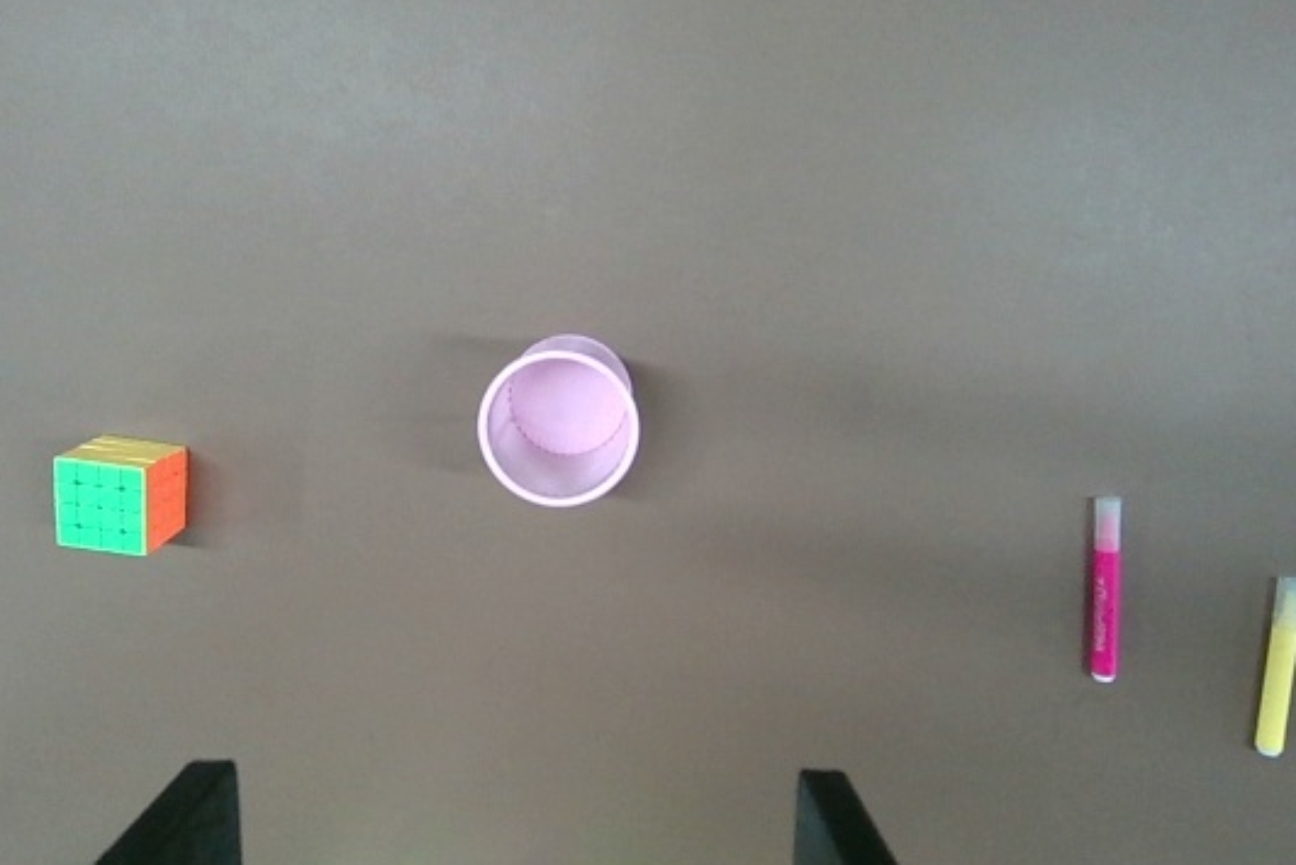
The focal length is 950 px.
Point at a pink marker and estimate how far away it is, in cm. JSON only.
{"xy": [1109, 508], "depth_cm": 61.8}
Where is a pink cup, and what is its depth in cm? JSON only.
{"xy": [556, 413], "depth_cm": 61.9}
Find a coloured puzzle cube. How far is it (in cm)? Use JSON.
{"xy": [118, 483], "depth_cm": 59.3}
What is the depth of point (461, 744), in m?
0.694
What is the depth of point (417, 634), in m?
0.673
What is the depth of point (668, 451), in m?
0.630
